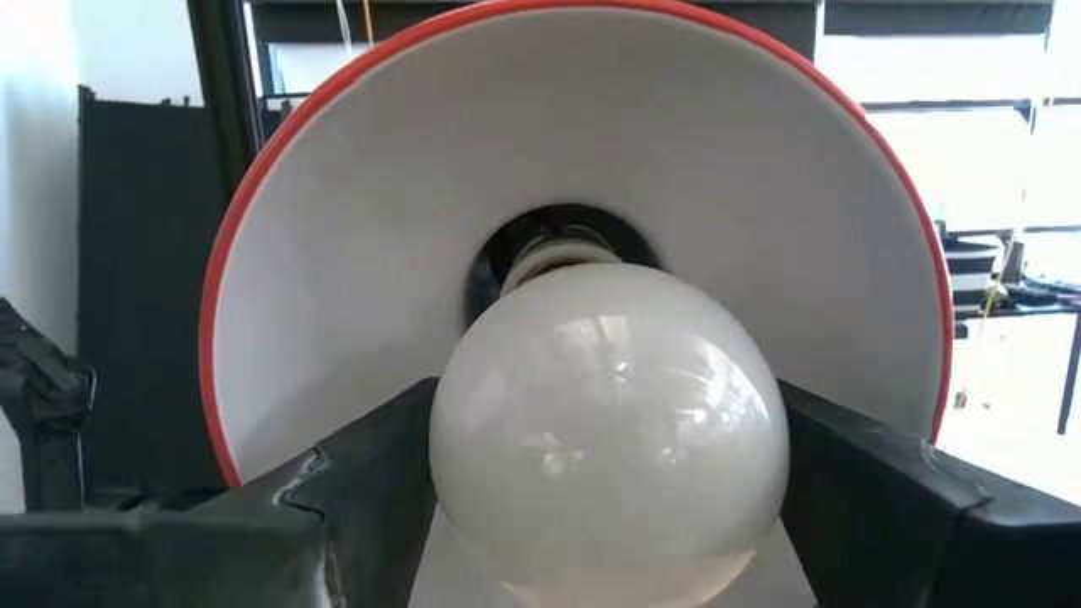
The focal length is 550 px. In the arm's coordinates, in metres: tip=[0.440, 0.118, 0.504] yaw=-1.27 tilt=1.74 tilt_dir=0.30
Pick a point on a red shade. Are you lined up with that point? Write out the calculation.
Red shade: at (575, 220)
Going straight down, the gripper lands at: (603, 398)
Error right in the image ~ -0.005 m
Error up in the image ~ 0.022 m
Image right, in the arm's axes = (cos(yaw), sin(yaw)) = (cos(-1.27), sin(-1.27)) = (0.296, -0.955)
Image up, in the arm's axes = (-sin(yaw), cos(yaw)) = (0.955, 0.296)
Move = error right * image right + error up * image up = -0.005 * (0.296, -0.955) + 0.022 * (0.955, 0.296) = (0.020, 0.011) m
Goal = tip + move = (0.440, 0.118) + (0.020, 0.011) = (0.460, 0.129) m
Distance to move = sqrt(0.020**2 + 0.011**2) = 0.023 m
Lined up (within 0.02 m)? 0.023 >= 0.02, so no
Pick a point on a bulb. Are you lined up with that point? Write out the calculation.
Bulb: at (608, 443)
Going straight down, the gripper lands at: (603, 398)
Error right in the image ~ -0.002 m
Error up in the image ~ -0.035 m
Image right, in the arm's axes = (cos(yaw), sin(yaw)) = (cos(-1.27), sin(-1.27)) = (0.296, -0.955)
Image up, in the arm's axes = (-sin(yaw), cos(yaw)) = (0.955, 0.296)
Move = error right * image right + error up * image up = -0.002 * (0.296, -0.955) + (-0.035) * (0.955, 0.296) = (-0.034, -0.008) m
Goal = tip + move = (0.440, 0.118) + (-0.034, -0.008) = (0.406, 0.110) m
Distance to move = sqrt((-0.034)**2 + (-0.008)**2) = 0.035 m
Lined up (within 0.02 m)? 0.035 >= 0.02, so no
